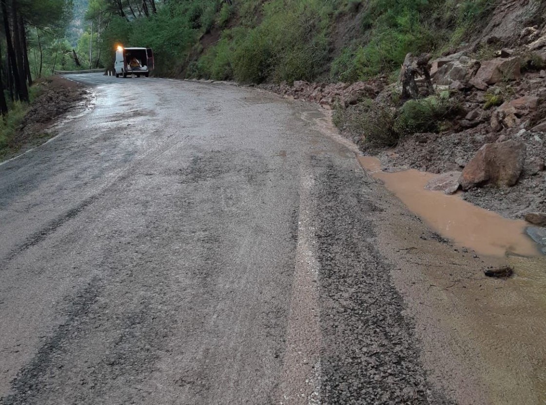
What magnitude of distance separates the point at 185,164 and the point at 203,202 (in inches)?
73.4

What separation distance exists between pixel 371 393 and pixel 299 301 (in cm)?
105

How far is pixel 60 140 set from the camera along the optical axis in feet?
35.0

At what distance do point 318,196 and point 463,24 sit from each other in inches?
378

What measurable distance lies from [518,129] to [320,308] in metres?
5.04

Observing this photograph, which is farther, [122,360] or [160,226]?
[160,226]

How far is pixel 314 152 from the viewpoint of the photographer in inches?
324

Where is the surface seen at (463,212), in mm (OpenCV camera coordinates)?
(2208, 121, 5547)

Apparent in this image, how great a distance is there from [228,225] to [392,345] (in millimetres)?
2456

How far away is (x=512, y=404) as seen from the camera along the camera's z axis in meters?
2.55

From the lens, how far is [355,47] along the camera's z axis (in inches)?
733

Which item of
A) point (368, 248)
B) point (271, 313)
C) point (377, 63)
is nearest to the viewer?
point (271, 313)

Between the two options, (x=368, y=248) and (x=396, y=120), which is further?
(x=396, y=120)

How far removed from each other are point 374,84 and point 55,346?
11.3 meters

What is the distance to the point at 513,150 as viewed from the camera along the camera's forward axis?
6.01 m

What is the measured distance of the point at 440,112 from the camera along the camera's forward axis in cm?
831

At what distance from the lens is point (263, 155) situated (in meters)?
7.93

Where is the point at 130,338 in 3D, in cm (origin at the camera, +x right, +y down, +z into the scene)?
(-94, 90, 318)

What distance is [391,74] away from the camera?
13.6m

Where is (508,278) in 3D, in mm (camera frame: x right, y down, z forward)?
(1970, 638, 4008)

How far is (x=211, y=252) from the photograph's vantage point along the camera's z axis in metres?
4.45

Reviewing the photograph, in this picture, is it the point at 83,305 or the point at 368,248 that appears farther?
the point at 368,248

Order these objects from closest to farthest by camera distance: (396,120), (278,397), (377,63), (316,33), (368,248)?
1. (278,397)
2. (368,248)
3. (396,120)
4. (377,63)
5. (316,33)
